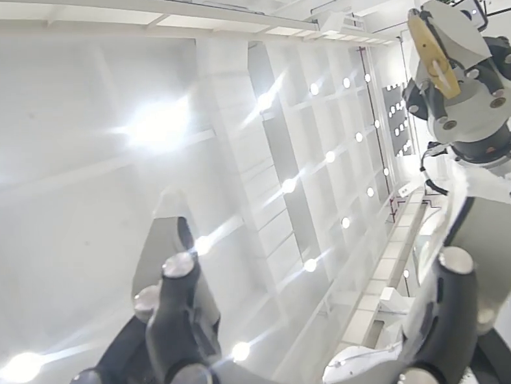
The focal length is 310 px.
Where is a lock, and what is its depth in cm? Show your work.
Location: (428, 45)
Edges: (409, 13), (454, 97)
Span in the image = sqrt((454 - 409)^2 + (97 - 13)^2) = 95 px
True span: about 6.5 cm
Distance from the camera = focal length * true span / span in the image = 310 * 6.5 / 95 = 21.2 cm
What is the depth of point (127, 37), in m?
3.483
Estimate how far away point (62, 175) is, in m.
2.931
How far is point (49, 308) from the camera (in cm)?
274.1
